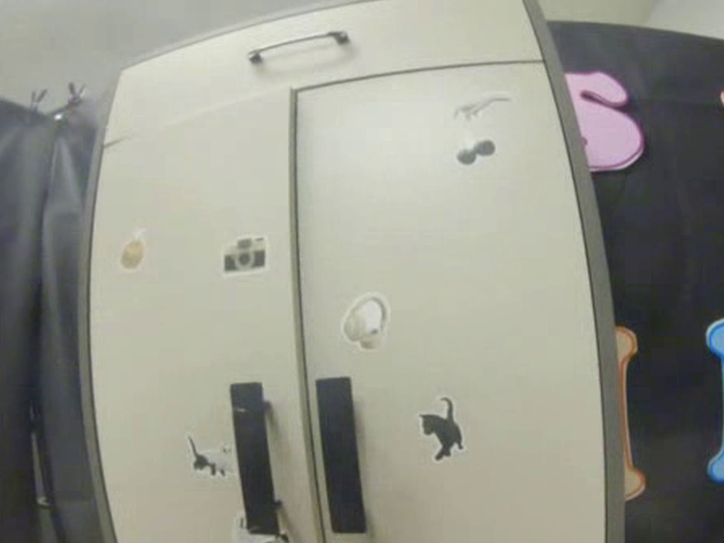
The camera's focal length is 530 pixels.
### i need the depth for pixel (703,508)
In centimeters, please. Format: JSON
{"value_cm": 68.7}

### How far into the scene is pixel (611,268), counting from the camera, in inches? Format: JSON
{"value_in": 31.7}

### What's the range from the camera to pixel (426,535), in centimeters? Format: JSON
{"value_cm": 40.6}

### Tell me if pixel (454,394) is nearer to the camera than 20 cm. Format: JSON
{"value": false}

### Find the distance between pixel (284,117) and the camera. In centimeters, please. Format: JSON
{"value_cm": 53.4}

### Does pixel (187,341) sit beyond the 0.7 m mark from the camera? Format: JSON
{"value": false}

